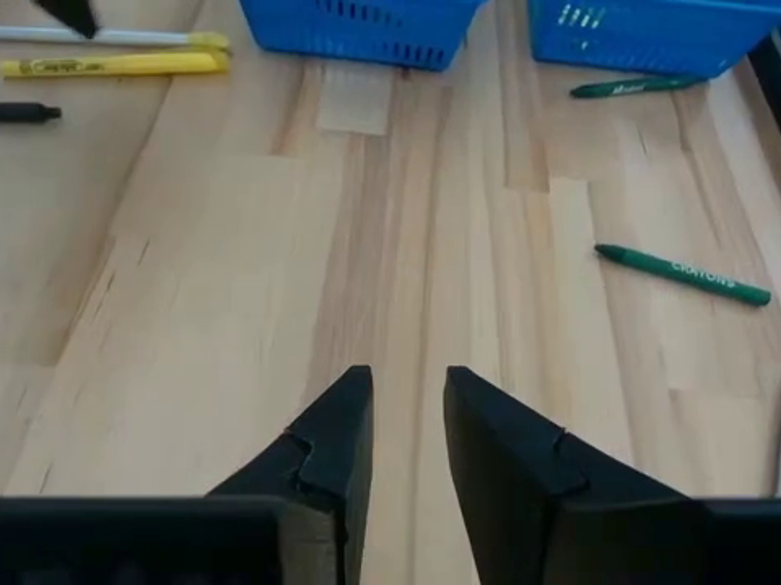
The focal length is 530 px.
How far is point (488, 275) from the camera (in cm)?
26.8
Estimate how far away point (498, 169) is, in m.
0.304
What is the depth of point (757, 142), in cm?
33.0
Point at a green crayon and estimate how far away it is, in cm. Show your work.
Location: (680, 273)
Edges: (596, 246), (769, 300)
Span in pixels = √((769 - 596)² + (300 - 246)²) = 181 px
True span ≈ 8.8 cm
Depth = focal length × true span / span in pixels = 530 × 8.8 / 181 = 25.8 cm
